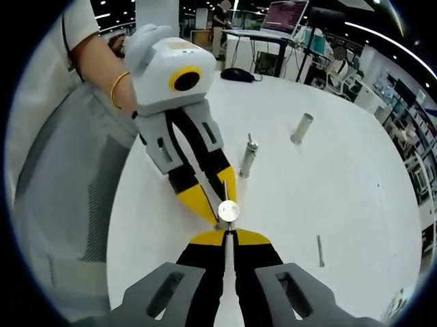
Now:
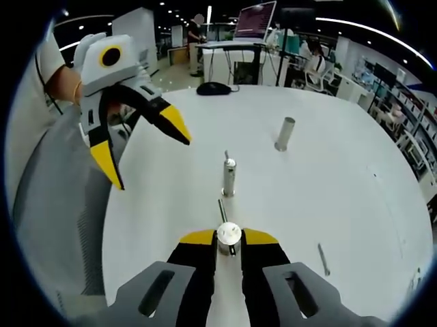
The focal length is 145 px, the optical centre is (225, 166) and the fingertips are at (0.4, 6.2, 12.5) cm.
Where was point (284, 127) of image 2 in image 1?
[302, 122]
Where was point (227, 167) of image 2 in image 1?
[250, 148]
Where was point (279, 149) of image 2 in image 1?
[294, 142]
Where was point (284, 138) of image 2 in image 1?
[300, 132]
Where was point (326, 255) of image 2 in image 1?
[322, 248]
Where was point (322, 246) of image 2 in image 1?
[321, 238]
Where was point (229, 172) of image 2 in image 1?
[251, 152]
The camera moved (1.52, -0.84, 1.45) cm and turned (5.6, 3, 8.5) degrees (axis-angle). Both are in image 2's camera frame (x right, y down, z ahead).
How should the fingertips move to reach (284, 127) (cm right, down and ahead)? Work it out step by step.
Same point in image 1: (302, 122)
Lens distortion: too large to triangulate
Depth ≈ 22.6 cm
Right of the camera ≈ 10.0 cm
Down from the camera ≈ -6.6 cm
Offset = (right, down, depth) − fingertips = (10.0, -6.6, 22.6) − (0.4, 6.2, 12.5) = (9.6, -12.8, 10.1) cm
Between the fingers? no
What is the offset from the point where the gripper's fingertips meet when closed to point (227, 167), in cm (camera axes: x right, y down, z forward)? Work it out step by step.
Same point in image 1: (250, 148)
Lens distortion: small
Without the rotation = (250, 148) rotated by (-5.6, -3, -8.5) degrees = (240, 159)
Disparity in x = 240 − 227 = 13 px
Pixels from centre = 240 − 225 = 15 px
Depth = (focal length × move right − pixels from centre × move ahead) / disparity = (145 × 1.52 − 15 × 1.45) / 13 = (220.4 − 21.75) / 13 = 198.65 / 13 = 15.3 cm
Right of the camera = (x − centre x) × depth / focal length = (227 − 225) × 15.3 / 145 = 0.2 cm
Down from the camera = (y − centre y) × depth / focal length = (167 − 166) × 15.3 / 145 = 0.1 cm
Offset = (right, down, depth) − fingertips = (0.2, 0.1, 15.3) − (0.4, 6.2, 12.5) = (-0.2, -6.1, 2.8) cm
Between the fingers? no
